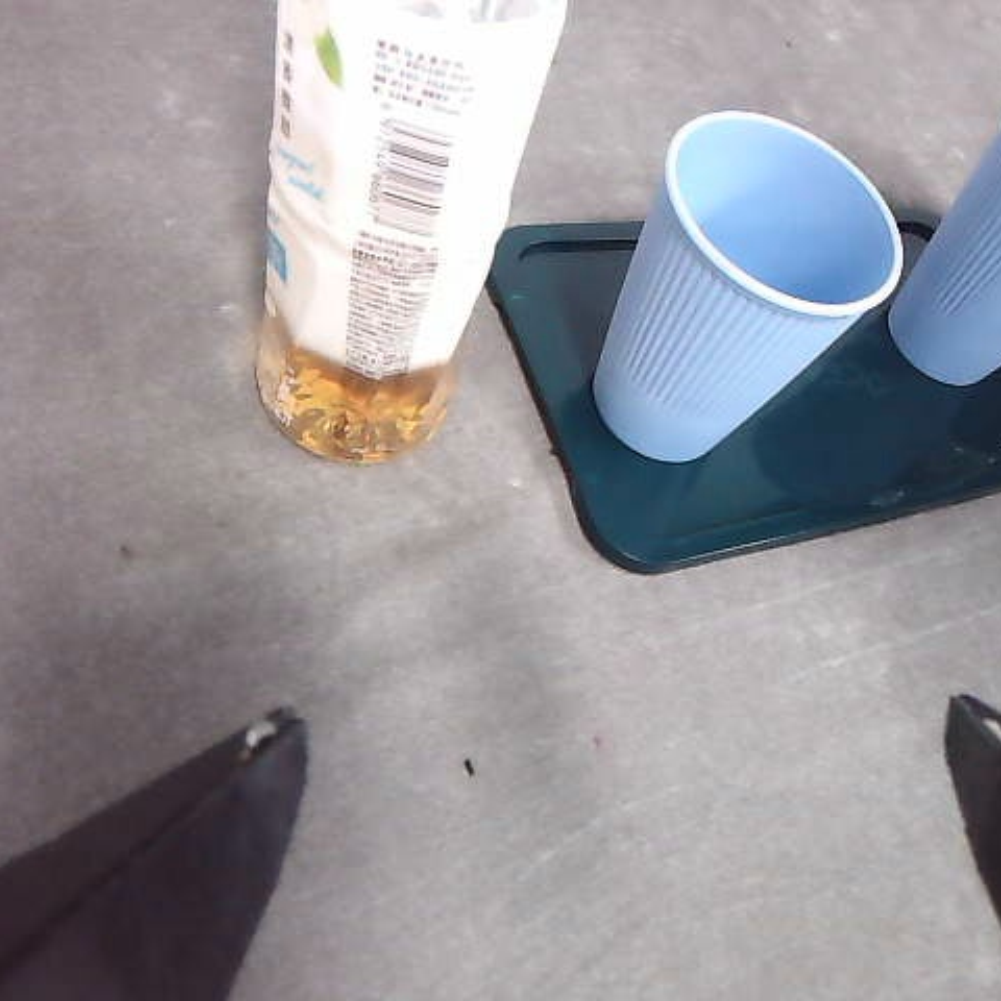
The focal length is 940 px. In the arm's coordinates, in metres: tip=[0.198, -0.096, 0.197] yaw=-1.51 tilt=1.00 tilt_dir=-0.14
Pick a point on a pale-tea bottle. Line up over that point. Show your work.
Pale-tea bottle: pixel (395, 209)
Spot straight below the gripper: (442, 963)
Gap right in the picture: about -0.046 m
Gap up in the picture: about 0.144 m
Picture right, in the arm's axes = (cos(yaw), sin(yaw)) = (cos(-1.51), sin(-1.51)) = (0.061, -0.998)
Picture up, in the arm's axes = (-sin(yaw), cos(yaw)) = (0.998, 0.061)
Move = gap right * picture right + gap up * picture up = -0.046 * (0.061, -0.998) + 0.144 * (0.998, 0.061) = (0.141, 0.055) m
New position = tip + move = (0.198, -0.096) + (0.141, 0.055) = (0.339, -0.041) m
Distance to move = sqrt(0.141^2 + 0.055^2) = 0.151 m
Lined up before the move (within 0.02 m)? 0.151 >= 0.02, so no
